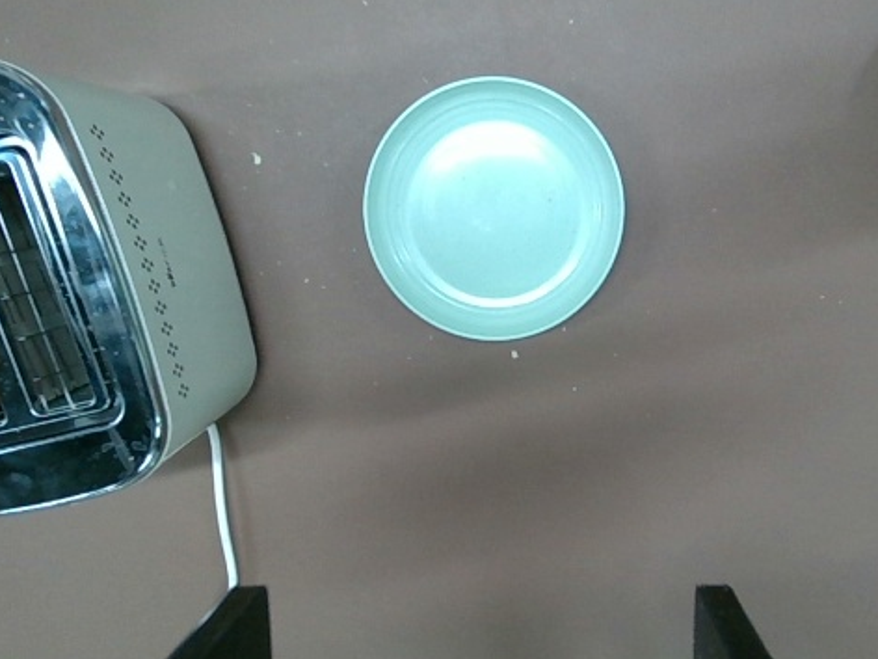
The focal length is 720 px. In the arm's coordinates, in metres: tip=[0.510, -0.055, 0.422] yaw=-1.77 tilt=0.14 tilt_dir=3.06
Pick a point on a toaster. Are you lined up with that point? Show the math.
Toaster: pixel (71, 207)
Going straight down, the gripper lands at: (508, 288)
Error right in the picture ≈ -0.233 m
Error up in the picture ≈ 0.078 m
Picture right, in the arm's axes = (cos(yaw), sin(yaw)) = (cos(-1.77), sin(-1.77)) = (-0.198, -0.980)
Picture up, in the arm's axes = (-sin(yaw), cos(yaw)) = (0.980, -0.198)
Move = error right * picture right + error up * picture up = -0.233 * (-0.198, -0.980) + 0.078 * (0.980, -0.198) = (0.123, 0.213) m
Goal = tip + move = (0.510, -0.055) + (0.123, 0.213) = (0.633, 0.158) m
Length of the move = sqrt(0.123^2 + 0.213^2) = 0.246 m
Lined up (within 0.02 m)? 0.246 >= 0.02, so no
